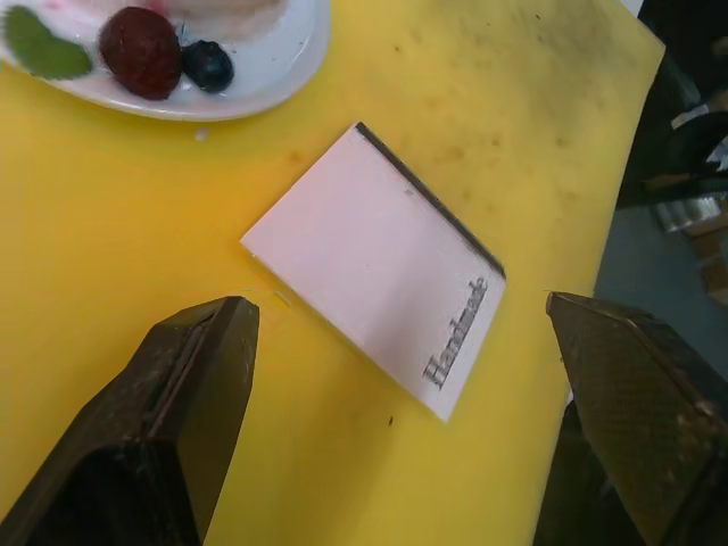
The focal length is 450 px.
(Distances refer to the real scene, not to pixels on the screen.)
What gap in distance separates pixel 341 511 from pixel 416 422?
36mm

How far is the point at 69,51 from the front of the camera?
107mm

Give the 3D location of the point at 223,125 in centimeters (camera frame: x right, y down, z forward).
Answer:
(-4.5, -4.7, 14.0)

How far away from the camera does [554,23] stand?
29.3 centimetres

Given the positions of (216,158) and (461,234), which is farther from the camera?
(461,234)

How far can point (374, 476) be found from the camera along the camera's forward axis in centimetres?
13.0

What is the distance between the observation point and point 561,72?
0.911ft

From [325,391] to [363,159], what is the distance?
0.275ft

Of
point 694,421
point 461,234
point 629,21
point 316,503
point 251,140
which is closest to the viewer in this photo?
point 694,421

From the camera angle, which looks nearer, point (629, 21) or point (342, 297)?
point (342, 297)

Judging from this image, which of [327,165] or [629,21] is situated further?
[629,21]

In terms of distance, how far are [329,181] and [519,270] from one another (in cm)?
9.7

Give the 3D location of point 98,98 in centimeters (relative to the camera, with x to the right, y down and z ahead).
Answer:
(-6.6, -4.4, 11.0)

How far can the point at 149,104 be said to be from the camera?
0.379 feet

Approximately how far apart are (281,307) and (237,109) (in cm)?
6.0

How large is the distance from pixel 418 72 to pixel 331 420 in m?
0.158

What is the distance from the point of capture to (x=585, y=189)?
248 millimetres

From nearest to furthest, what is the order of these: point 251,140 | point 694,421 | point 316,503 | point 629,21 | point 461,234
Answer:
point 694,421
point 316,503
point 251,140
point 461,234
point 629,21

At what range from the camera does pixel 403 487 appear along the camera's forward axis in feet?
0.441

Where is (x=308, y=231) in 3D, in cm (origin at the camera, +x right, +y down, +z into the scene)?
(-1.8, -1.3, 13.9)

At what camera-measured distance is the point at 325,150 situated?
0.160 meters

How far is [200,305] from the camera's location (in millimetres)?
90

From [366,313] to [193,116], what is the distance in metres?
0.076
